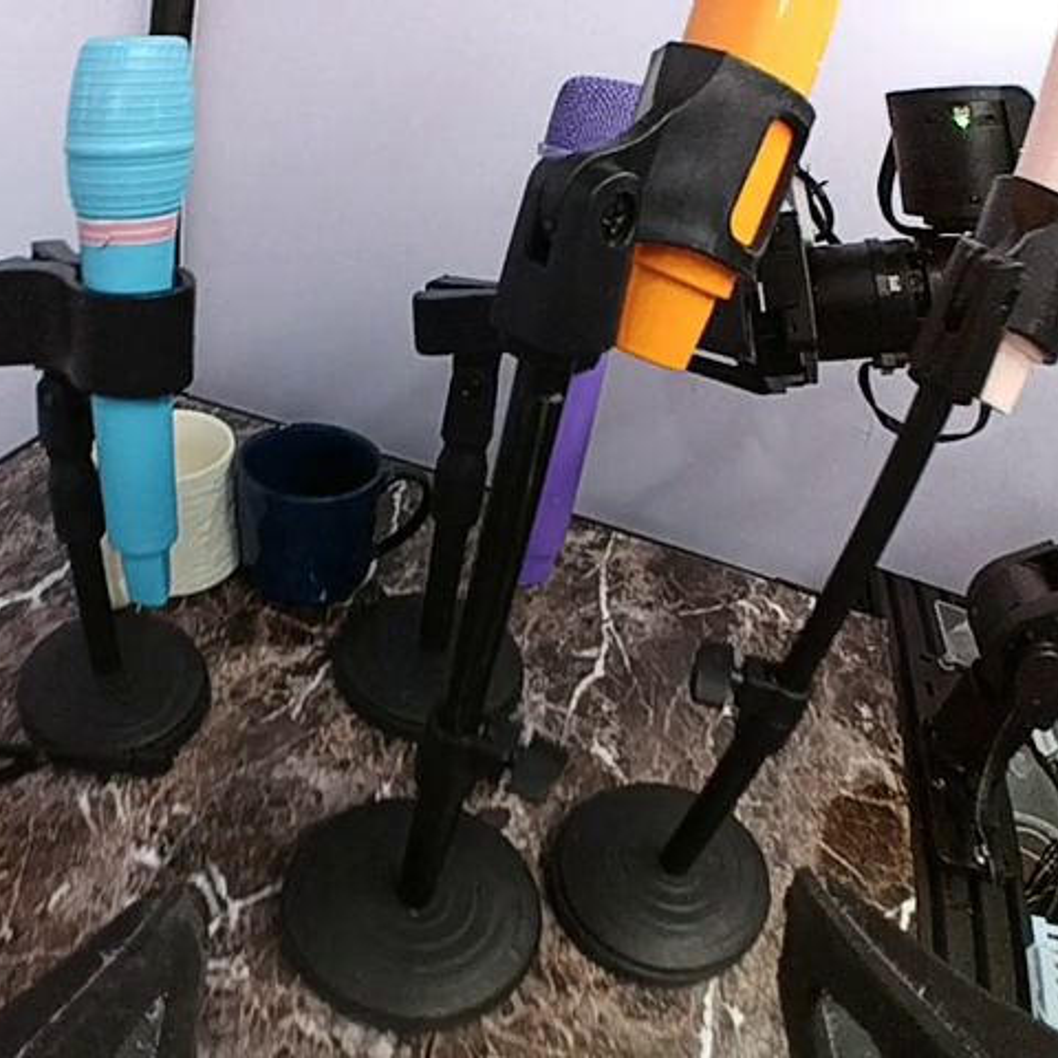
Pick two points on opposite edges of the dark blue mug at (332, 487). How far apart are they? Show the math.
Physical span: about 11.3 cm
Edge pixels: (332, 426), (332, 602)
Span in the image = 602 - 426 = 176 px
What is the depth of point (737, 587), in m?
0.556
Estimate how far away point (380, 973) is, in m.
0.266
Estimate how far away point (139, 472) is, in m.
0.275
